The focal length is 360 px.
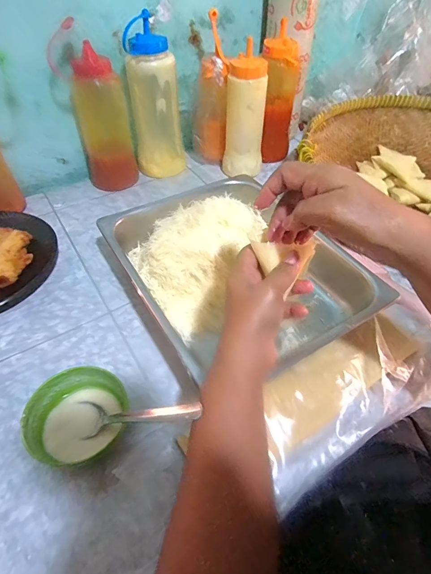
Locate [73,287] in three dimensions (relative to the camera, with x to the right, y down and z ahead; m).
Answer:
(-0.198, 0.000, 0.496)

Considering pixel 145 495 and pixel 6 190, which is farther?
pixel 6 190

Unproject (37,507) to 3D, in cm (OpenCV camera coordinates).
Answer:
(-16.0, 19.9, 32.0)

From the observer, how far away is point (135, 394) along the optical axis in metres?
0.401

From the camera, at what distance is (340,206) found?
0.258 meters

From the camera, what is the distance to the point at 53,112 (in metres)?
0.596

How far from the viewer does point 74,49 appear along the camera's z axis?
544 millimetres

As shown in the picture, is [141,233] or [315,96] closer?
[141,233]

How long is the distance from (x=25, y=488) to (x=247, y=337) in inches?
9.93

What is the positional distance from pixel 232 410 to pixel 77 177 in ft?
1.926

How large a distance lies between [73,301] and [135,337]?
10.6 cm

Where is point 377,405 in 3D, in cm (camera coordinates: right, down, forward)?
(17.1, 12.5, 37.4)

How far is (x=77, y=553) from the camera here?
29.6cm

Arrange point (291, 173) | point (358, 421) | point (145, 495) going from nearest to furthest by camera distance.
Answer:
point (291, 173)
point (145, 495)
point (358, 421)

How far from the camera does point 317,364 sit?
39.4 cm

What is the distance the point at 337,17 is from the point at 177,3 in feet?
1.308

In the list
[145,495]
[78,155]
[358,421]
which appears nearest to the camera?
[145,495]

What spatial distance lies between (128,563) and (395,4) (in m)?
1.066

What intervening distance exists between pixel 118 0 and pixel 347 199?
53.6 centimetres

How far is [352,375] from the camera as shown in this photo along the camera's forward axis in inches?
14.70

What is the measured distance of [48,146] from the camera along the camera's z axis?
0.625 meters

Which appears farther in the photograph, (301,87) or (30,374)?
(301,87)

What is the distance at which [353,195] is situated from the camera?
0.257 metres
